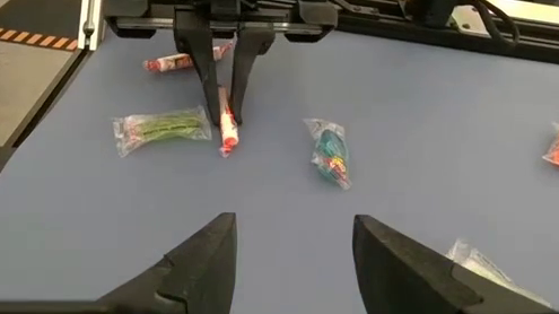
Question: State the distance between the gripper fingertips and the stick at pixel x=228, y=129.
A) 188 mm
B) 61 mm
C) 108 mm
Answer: A

